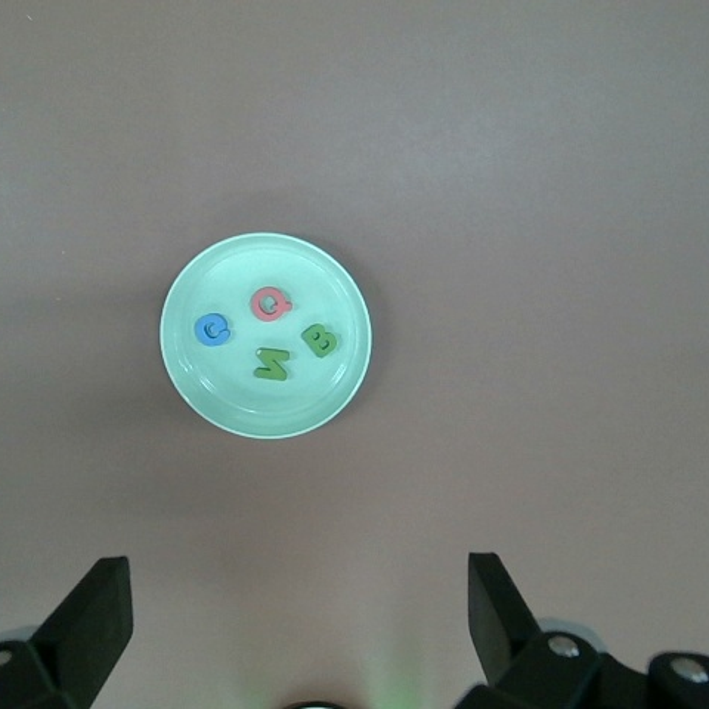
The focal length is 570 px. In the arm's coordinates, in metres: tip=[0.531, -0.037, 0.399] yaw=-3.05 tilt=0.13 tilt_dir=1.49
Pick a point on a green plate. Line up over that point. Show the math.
Green plate: at (266, 336)
Spot straight below the gripper: (330, 319)
Gap right in the image ≈ -0.062 m
Gap up in the image ≈ -0.016 m
Image right, in the arm's axes = (cos(yaw), sin(yaw)) = (cos(-3.05), sin(-3.05)) = (-0.996, -0.091)
Image up, in the arm's axes = (-sin(yaw), cos(yaw)) = (0.091, -0.996)
Move = gap right · image right + gap up · image up = -0.062 · (-0.996, -0.091) + (-0.016) · (0.091, -0.996) = (0.060, 0.022) m
Goal = tip + move = (0.531, -0.037) + (0.060, 0.022) = (0.591, -0.015) m
Length of the move = √(0.060² + 0.022²) = 0.064 m
Already lined up (within 0.02 m)? 0.064 ≥ 0.02, so no
